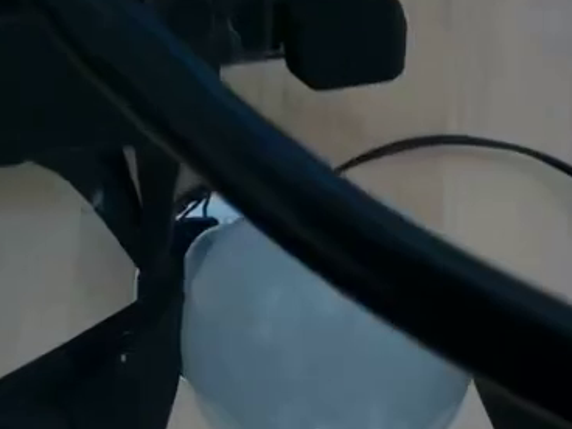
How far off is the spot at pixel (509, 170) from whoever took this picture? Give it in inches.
It's roughly 9.9 in from the lens.
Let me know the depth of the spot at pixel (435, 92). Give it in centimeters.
It's roughly 24.7 cm from the lens.
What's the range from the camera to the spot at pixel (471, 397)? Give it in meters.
The depth is 0.243 m.
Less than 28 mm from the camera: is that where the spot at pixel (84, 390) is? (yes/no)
no
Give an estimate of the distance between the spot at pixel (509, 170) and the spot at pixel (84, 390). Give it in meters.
I get 0.237 m.
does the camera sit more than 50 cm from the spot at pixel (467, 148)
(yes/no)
no
